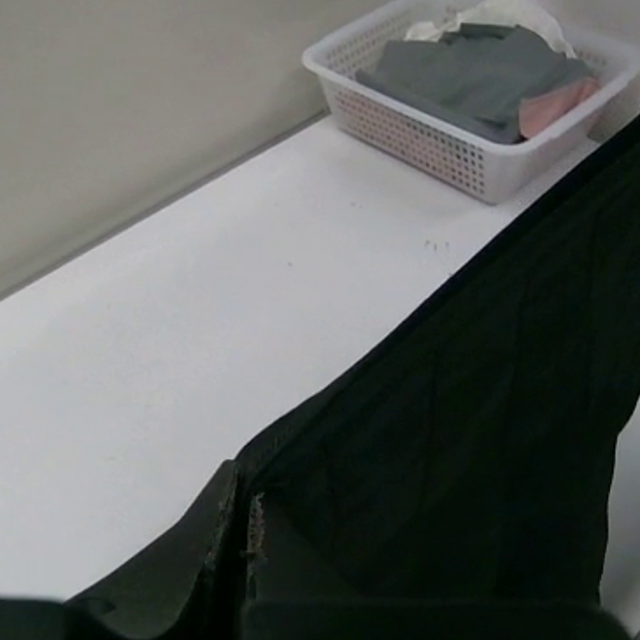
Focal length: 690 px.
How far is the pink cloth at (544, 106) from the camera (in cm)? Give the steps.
True span ~ 8.7 cm
Endpoints: (519, 125), (584, 79)
Span in pixels = sqrt((584 - 519)**2 + (125 - 79)**2) = 80 px
Depth = focal length * true span / span in pixels = 690 * 8.7 / 80 = 75.0 cm
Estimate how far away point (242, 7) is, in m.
0.83
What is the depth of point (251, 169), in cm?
92.0
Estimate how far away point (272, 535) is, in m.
0.10
